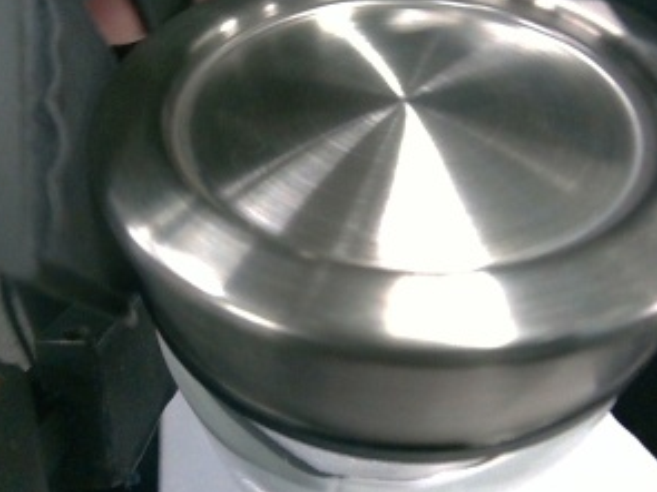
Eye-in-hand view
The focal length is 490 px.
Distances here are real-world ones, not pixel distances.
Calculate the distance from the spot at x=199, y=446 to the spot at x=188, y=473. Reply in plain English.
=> Just about 0.010 metres.
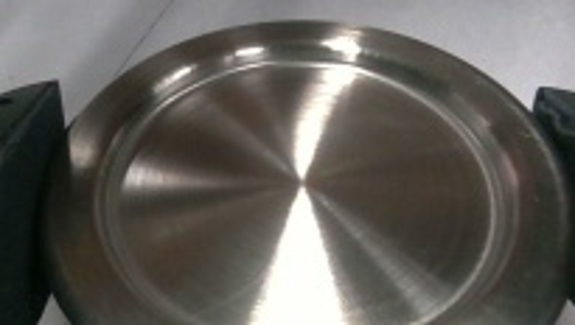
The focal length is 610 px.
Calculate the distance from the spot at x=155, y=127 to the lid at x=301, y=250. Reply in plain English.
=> Just about 0.029 metres.
